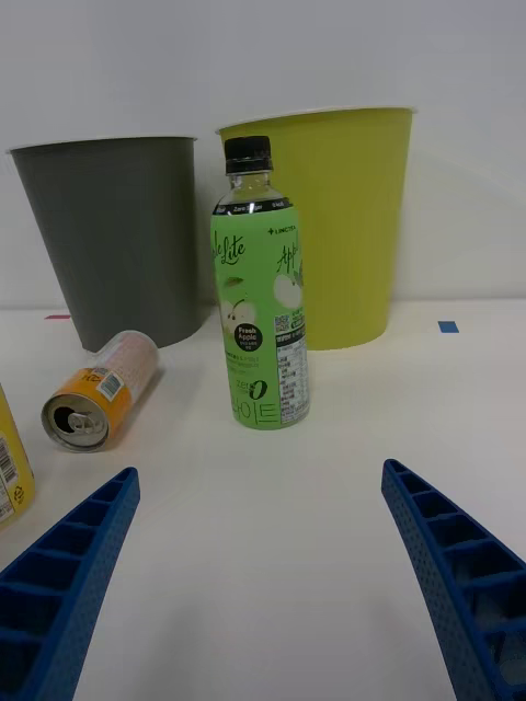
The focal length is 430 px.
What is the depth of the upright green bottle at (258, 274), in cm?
30.1
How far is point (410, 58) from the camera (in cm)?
47.9
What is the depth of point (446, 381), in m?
0.385
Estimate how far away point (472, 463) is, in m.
0.281
